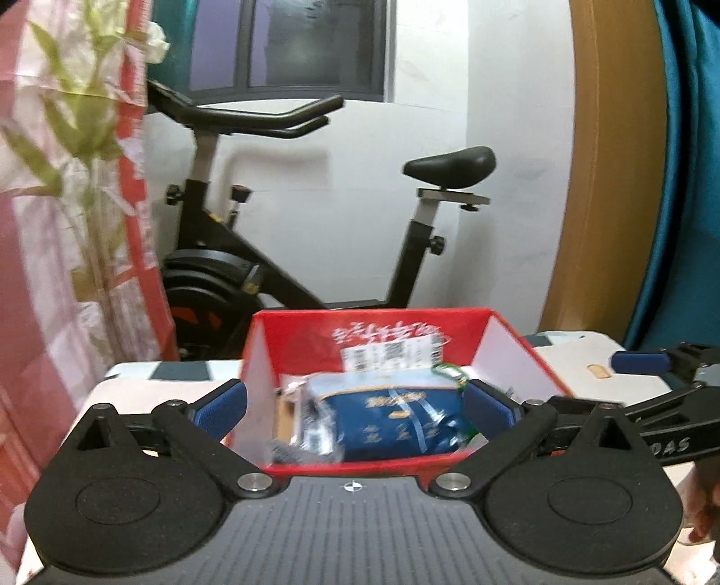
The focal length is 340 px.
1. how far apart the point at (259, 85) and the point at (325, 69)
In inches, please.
about 9.4 in
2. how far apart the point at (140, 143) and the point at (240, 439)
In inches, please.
about 24.7 in
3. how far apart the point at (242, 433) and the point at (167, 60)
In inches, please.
about 53.4 in
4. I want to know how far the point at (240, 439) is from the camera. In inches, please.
about 9.1 in
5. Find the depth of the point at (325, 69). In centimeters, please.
about 98.9 cm
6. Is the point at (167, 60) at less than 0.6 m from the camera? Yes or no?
no
